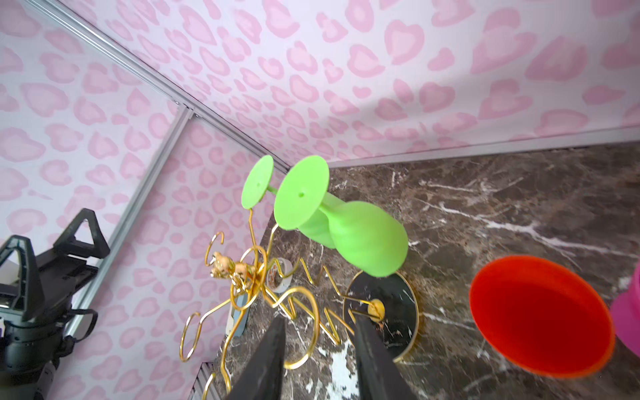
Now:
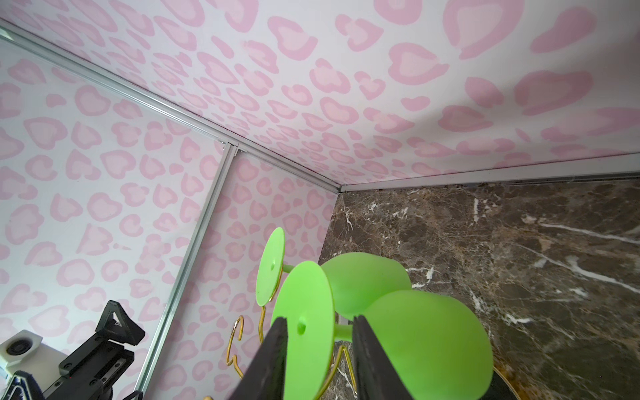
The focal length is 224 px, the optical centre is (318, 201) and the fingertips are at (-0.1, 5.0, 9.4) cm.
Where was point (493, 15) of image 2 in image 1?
[410, 39]
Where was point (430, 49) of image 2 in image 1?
[375, 53]
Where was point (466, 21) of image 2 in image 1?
[397, 39]
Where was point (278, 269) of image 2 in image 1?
[264, 187]
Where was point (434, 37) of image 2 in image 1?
[378, 45]
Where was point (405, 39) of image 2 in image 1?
[361, 42]
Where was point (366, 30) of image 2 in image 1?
[336, 28]
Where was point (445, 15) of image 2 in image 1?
[386, 32]
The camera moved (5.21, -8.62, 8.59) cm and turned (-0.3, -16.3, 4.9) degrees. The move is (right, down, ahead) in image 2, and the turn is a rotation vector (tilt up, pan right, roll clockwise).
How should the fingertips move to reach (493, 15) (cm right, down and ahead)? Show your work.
In image 1: (410, 39)
Lens distortion: small, but non-square pixels can throw off triangulation
Depth by eye ~ 18.7 cm
Right of the camera ~ 14.6 cm
Down from the camera ~ -14.6 cm
From the fingertips = (right, down, depth) - fingertips = (14.6, -14.6, 18.7) - (-0.1, 5.0, 9.4) = (14.7, -19.6, 9.3) cm
Would the fingertips close on that exact spot? no
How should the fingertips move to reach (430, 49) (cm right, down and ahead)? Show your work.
In image 1: (375, 53)
Lens distortion: small, but non-square pixels can throw off triangulation
Depth by eye ~ 23.3 cm
Right of the camera ~ 11.7 cm
Down from the camera ~ -14.8 cm
From the fingertips = (right, down, depth) - fingertips = (11.7, -14.8, 23.3) - (-0.1, 5.0, 9.4) = (11.8, -19.8, 13.9) cm
Would the fingertips close on that exact spot? no
